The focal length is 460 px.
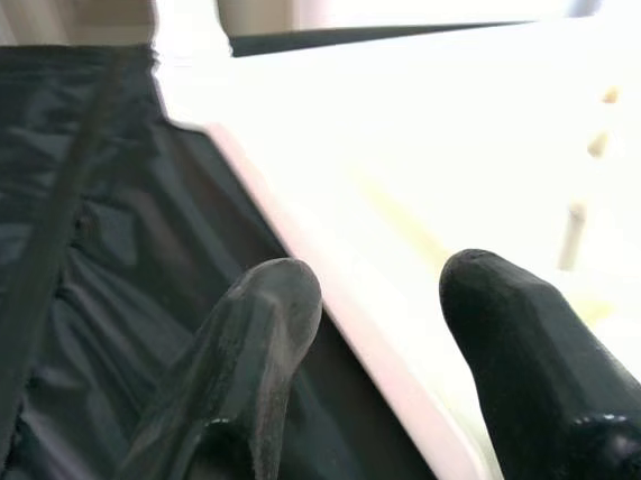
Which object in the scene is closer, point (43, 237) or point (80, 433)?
point (80, 433)

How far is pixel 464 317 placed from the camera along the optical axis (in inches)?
3.47

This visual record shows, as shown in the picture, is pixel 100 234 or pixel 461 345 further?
pixel 100 234

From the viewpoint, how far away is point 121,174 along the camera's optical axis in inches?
11.54

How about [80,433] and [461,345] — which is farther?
[80,433]

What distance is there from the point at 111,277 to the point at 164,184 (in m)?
0.082

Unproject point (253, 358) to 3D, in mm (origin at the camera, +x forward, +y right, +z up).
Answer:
(64, -9, -17)

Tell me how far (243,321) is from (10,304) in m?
0.184

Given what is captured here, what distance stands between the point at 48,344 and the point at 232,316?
15.5 centimetres

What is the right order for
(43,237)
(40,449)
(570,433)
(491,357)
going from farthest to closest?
1. (43,237)
2. (40,449)
3. (491,357)
4. (570,433)

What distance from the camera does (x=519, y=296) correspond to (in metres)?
0.073

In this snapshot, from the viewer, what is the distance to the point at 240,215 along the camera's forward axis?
0.254 m

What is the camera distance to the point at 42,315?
0.200 meters

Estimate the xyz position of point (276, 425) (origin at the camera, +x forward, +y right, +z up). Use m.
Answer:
(0.070, -0.007, -0.029)

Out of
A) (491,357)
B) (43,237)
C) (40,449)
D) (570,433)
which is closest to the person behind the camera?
(570,433)

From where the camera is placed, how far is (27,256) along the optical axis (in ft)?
0.756

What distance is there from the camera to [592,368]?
0.059 meters

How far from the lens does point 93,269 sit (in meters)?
0.223

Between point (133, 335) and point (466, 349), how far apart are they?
0.149 metres

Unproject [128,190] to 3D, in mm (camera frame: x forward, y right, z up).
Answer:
(278, -114, 30)

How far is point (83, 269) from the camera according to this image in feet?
0.732

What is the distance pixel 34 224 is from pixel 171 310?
0.108m
